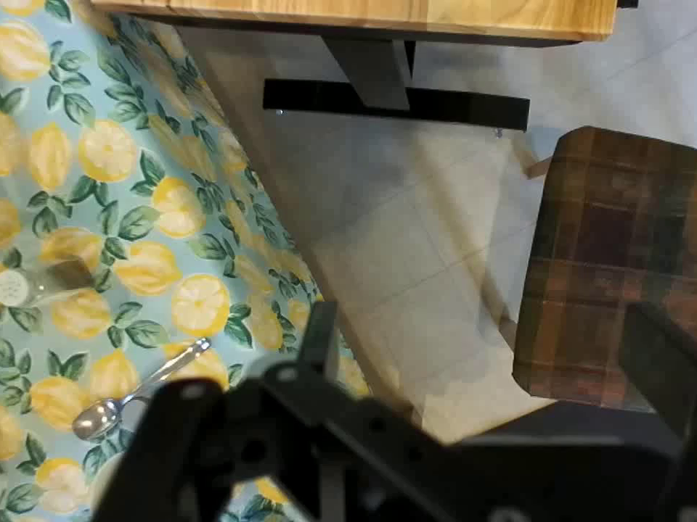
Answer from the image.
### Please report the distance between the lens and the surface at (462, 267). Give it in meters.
approximately 1.362 meters

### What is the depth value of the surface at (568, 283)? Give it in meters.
approximately 0.873 meters

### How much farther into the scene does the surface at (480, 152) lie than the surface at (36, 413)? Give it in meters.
approximately 0.617 meters

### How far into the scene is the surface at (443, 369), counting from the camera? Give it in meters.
approximately 1.394 meters

